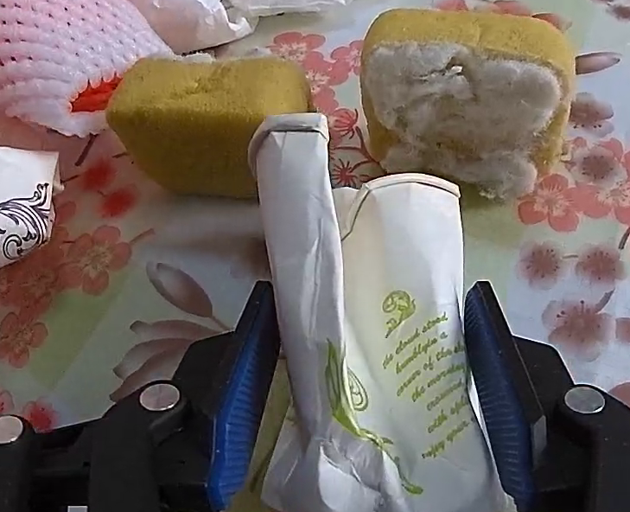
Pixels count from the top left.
**How far does the spot at pixel (430, 196) sit from the spot at pixel (117, 63)? In inches, please. Reply in plain English.**
Approximately 4.7 inches.

**What is the depth value of the spot at pixel (584, 507)? In inches, please. Reply in plain English.**
Approximately 2.3 inches.

**Measure the straight-line distance from the spot at pixel (548, 462) to the spot at pixel (495, 1). In inches, please. Reply in plain English.**
Roughly 9.0 inches in a straight line.

**What's the camera's distance to the spot at pixel (71, 358)? In inches, please. Reply in plain English.**
6.6 inches.

**Can you estimate how far the spot at pixel (71, 358) is from the spot at pixel (584, 507)? In inches, please. Reply in plain English.**
I'd say 6.3 inches.

**Tell me which of the spot at pixel (285, 73) and the spot at pixel (548, 462) is more distant from the lens. Reply in plain English.**
It would be the spot at pixel (285, 73).

